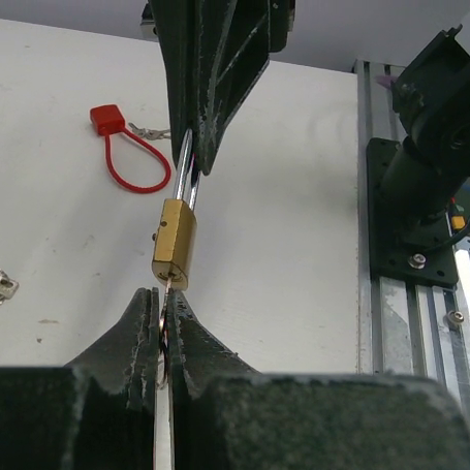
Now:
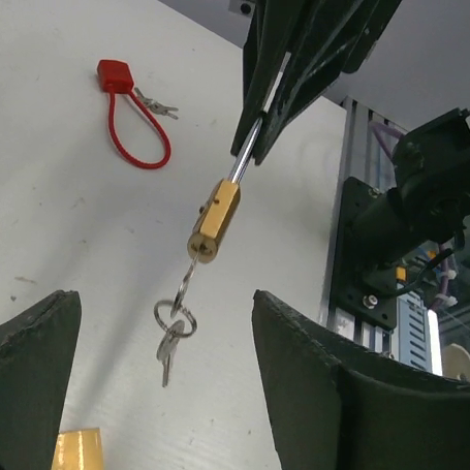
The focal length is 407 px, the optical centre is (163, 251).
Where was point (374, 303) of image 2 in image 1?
[422, 261]
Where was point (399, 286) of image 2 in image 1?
[452, 236]
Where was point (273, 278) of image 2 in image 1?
[299, 267]
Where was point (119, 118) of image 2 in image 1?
[117, 155]
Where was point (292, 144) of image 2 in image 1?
[299, 125]
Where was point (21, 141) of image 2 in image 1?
[31, 201]
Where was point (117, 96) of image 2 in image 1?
[112, 136]
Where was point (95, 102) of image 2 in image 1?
[94, 148]
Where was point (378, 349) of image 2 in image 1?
[440, 311]
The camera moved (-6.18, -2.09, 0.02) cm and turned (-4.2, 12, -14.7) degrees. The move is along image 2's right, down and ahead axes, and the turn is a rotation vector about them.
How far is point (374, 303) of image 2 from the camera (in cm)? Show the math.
Match in image 1: (422, 261)
Lens distortion: small
With the camera's turn undone = (422, 261) rotated by (4.2, -12, 14.7) degrees = (309, 280)
Parallax in x = 309 - 374 = -65 px
Pixels from centre = 309 - 163 = 146 px
Depth = (focal length * move right - pixels from centre * move ahead) / parallax = (407 * (-6.18) - 146 * 0.02) / (-65) = (-2515.26 - 2.92) / (-65) = -2518.18 / (-65) = 38.7 cm
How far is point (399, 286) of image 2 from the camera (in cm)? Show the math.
Match in image 1: (452, 236)
Lens distortion: too large to triangulate
Estimated depth ~ 41.3 cm
